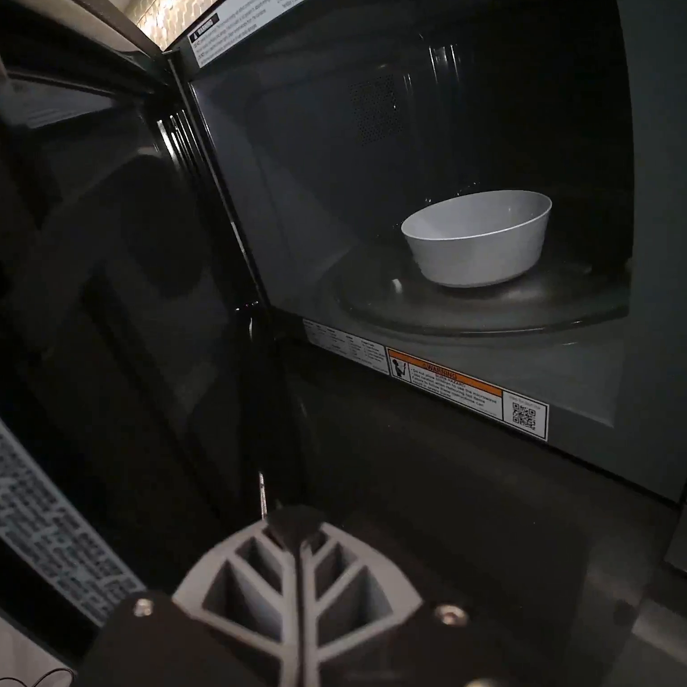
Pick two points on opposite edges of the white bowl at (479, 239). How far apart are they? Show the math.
Actual size ≈ 10.0 cm
Edges: (411, 250), (546, 229)
Apparent size = √((546 - 411)² + (250 - 229)²) = 137 px
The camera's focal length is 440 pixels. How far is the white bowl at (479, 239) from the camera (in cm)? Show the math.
Distance = focal length × actual size / apparent size = 440 × 10.0 / 137 = 32.1 cm
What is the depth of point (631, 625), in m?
0.169
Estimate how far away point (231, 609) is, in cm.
8.8
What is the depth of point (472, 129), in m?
0.512
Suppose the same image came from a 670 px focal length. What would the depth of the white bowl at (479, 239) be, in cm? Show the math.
Distance = focal length × actual size / apparent size = 670 × 10.0 / 137 = 48.9 cm
